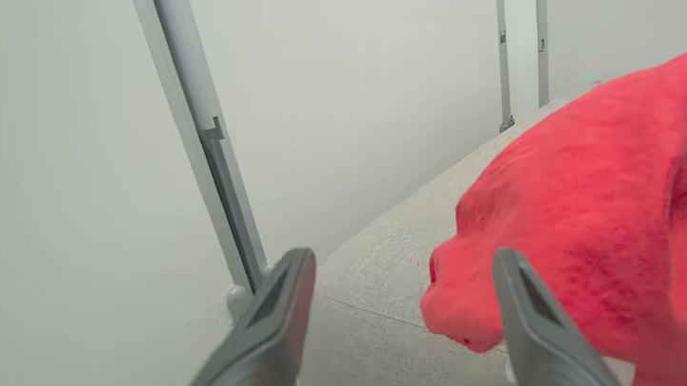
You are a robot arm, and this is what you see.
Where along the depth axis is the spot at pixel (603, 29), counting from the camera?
The spot at pixel (603, 29) sits 121.0 cm from the camera.
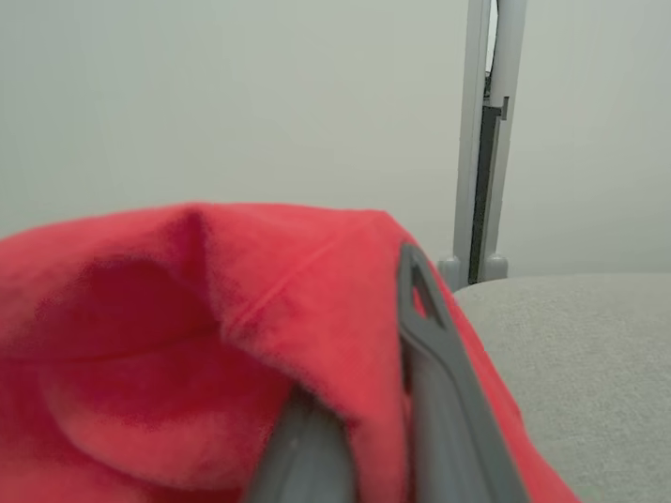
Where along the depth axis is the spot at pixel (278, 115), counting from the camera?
The spot at pixel (278, 115) sits 65.1 cm from the camera.
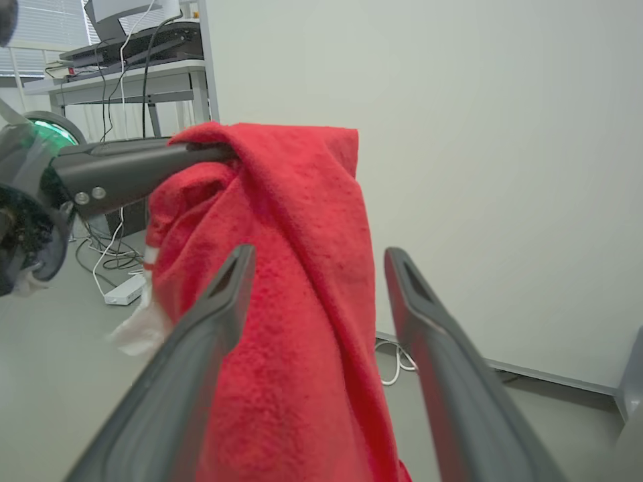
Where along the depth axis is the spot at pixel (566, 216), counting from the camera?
The spot at pixel (566, 216) sits 56.9 cm from the camera.
